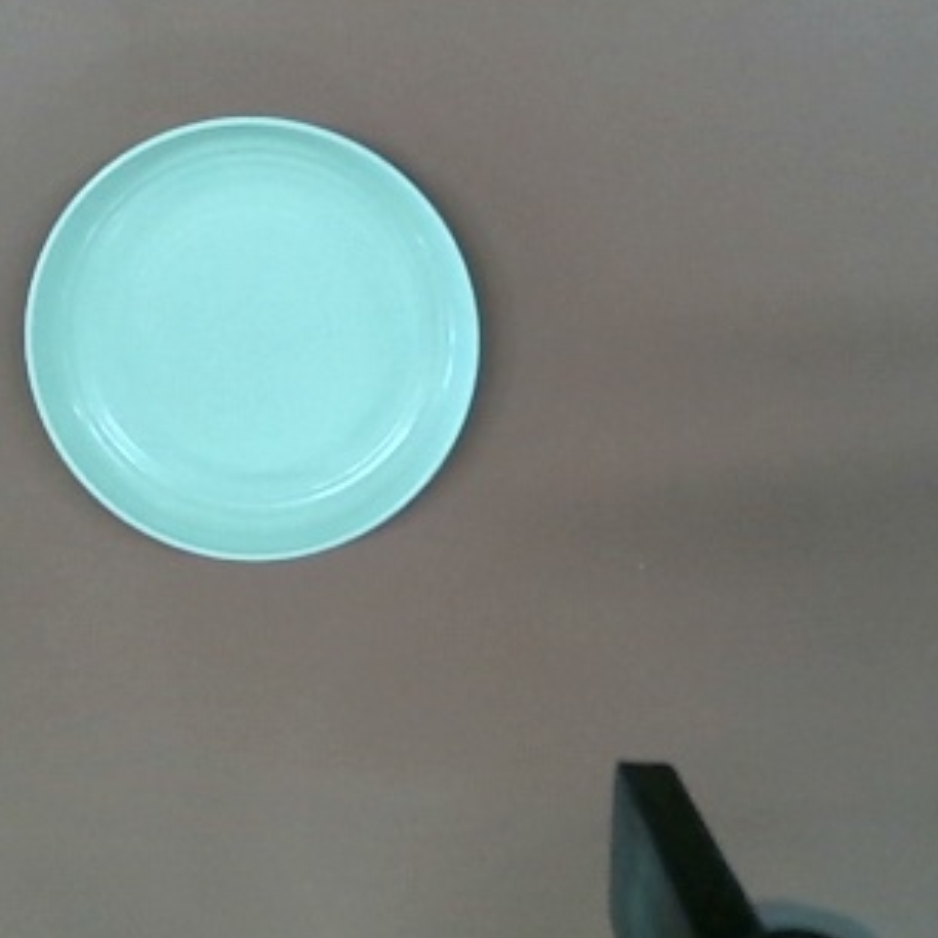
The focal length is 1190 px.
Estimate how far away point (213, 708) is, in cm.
58.6
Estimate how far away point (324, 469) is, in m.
0.56
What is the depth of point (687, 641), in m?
0.57
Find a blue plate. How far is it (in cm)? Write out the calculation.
Position in the image: (253, 327)
Edges: (26, 338), (478, 338)
Span in pixels = 478 − 26 = 452 px
Physical span ≈ 19.9 cm
Depth = focal length × physical span ÷ span in pixels = 1190 × 19.9 ÷ 452 = 52.4 cm
